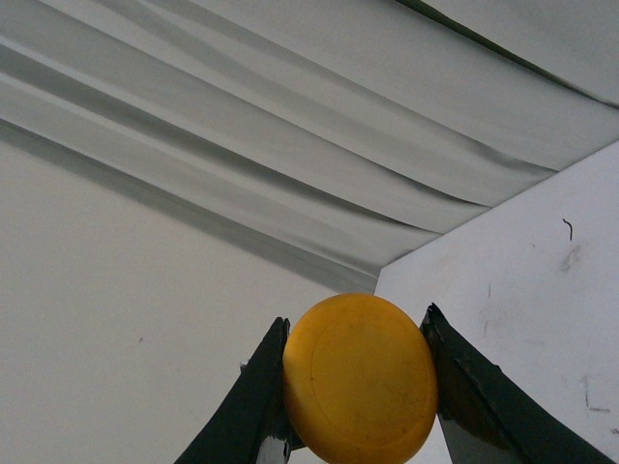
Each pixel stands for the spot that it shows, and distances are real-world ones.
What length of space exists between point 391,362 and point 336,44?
1.148 ft

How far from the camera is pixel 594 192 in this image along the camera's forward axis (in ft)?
1.330

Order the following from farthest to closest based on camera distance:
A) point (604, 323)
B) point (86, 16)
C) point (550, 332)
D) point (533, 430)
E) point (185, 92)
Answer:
point (185, 92)
point (86, 16)
point (550, 332)
point (604, 323)
point (533, 430)

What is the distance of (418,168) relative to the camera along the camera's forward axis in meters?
0.518

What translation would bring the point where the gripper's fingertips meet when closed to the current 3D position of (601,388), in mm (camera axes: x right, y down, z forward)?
(233, 104, 216)

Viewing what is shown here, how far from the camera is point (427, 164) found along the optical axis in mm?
506

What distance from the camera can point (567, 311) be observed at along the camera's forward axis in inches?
14.91

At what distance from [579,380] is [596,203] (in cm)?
18.3

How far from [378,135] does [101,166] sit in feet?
2.022

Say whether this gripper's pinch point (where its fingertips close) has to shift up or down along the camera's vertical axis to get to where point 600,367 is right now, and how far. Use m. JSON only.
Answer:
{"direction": "down", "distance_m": 0.089}

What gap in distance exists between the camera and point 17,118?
0.699 m

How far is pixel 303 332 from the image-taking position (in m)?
0.084

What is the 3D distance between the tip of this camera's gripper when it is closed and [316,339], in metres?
0.019

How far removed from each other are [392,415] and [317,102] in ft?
1.371

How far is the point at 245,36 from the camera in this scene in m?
0.392

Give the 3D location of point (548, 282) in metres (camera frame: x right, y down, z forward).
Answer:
(0.260, 0.050, 0.416)

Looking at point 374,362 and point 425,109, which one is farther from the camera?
point 425,109

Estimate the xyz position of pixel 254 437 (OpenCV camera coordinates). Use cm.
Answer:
(-0.9, 3.3, 6.2)

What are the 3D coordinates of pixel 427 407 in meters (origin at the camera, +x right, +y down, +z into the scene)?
(0.024, 0.036, 0.080)

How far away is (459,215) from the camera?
605 mm

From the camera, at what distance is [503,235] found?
522 millimetres

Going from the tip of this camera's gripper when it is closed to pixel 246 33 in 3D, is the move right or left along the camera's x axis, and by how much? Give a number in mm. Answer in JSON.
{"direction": "left", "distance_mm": 73}

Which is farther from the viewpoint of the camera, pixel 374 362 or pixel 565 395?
pixel 565 395

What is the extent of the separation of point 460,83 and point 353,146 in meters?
0.163

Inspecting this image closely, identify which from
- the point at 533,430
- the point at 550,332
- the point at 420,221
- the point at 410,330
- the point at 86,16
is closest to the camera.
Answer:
the point at 533,430

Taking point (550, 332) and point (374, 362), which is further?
point (550, 332)
